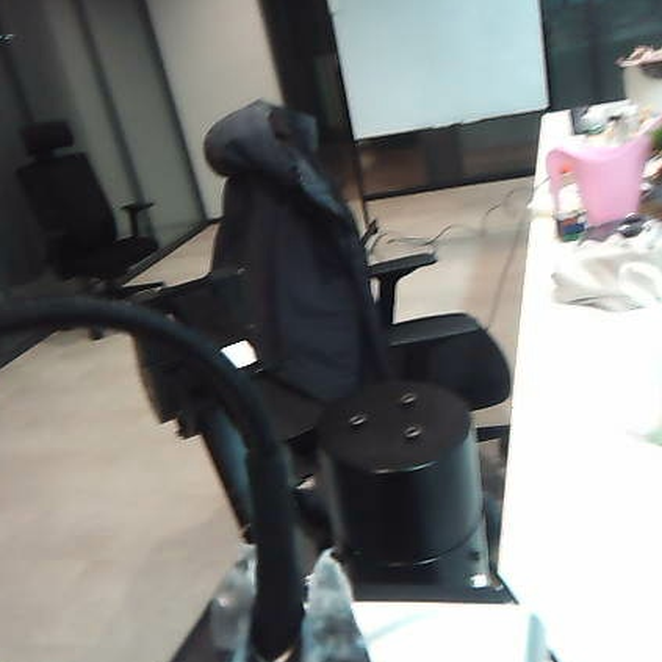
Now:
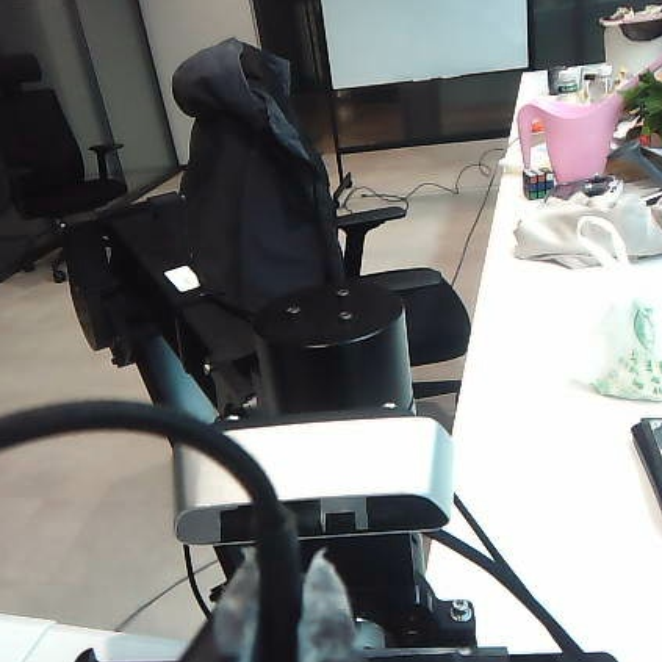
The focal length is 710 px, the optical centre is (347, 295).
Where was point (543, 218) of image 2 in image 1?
[581, 262]
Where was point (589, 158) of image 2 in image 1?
[621, 199]
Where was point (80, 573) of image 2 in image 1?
[127, 638]
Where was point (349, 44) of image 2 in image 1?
[370, 95]
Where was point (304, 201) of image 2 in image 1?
[336, 254]
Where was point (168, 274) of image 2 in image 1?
[227, 349]
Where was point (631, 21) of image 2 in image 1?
[650, 59]
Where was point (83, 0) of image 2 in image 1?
[111, 67]
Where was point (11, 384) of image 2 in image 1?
[51, 444]
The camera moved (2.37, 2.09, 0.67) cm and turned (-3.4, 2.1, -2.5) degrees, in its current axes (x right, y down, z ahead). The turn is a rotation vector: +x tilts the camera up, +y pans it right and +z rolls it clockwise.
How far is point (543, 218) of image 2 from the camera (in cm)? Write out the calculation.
Match in image 1: (581, 262)
Lens distortion: small
Without the rotation = (581, 262) rotated by (3.4, -2.1, 2.5) degrees = (555, 230)
Shift in x = 555 − 543 = 12 px
Pixels from centre = 555 − 347 = 208 px
Depth = (focal length × move right − pixels from centre × move ahead) / shift = (710 × 2.37 − 208 × 0.67) / 12 = (1682.7 − 139.36) / 12 = 1543.34 / 12 = 128.6 cm
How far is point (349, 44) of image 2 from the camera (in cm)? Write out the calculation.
Match in image 1: (370, 95)
Lens distortion: small
Without the rotation = (370, 95) rotated by (3.4, -2.1, 2.5) degrees = (354, 50)
Shift in y = 50 − 44 = 6 px, too small to triangulate
Depth ≈ 399.2 cm
